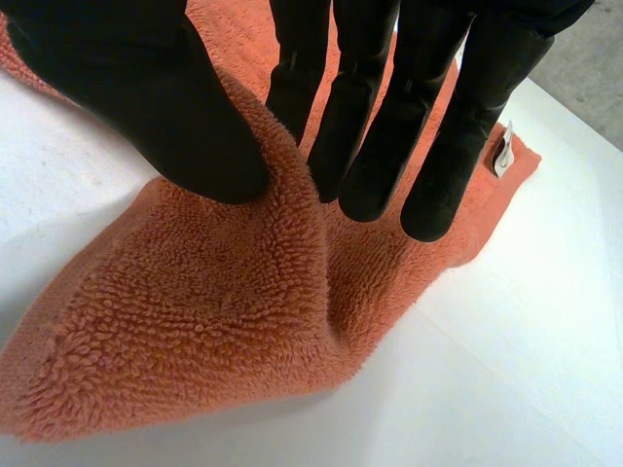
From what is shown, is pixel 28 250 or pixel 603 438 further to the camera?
pixel 603 438

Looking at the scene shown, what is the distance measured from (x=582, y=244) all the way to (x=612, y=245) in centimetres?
5.3

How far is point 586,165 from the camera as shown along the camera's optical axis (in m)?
0.413

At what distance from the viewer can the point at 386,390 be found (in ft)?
0.468

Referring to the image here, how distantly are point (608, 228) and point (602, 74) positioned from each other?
323 millimetres

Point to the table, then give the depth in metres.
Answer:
(506, 380), 0.171 metres

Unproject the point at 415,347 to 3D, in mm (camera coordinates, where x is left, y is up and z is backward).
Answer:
(-44, -49, -158)

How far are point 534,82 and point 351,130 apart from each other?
558 mm

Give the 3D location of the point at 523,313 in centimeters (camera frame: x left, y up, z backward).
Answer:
(-11.3, -4.4, -20.1)

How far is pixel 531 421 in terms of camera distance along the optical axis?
165mm

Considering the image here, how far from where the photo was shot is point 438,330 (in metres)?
0.168

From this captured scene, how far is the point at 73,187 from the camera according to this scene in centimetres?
14.1

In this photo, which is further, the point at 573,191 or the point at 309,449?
the point at 573,191

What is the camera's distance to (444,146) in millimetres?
120

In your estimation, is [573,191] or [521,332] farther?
[573,191]

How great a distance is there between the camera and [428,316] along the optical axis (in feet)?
0.558

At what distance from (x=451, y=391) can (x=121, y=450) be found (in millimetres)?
120

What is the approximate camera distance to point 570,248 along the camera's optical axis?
10.54 inches
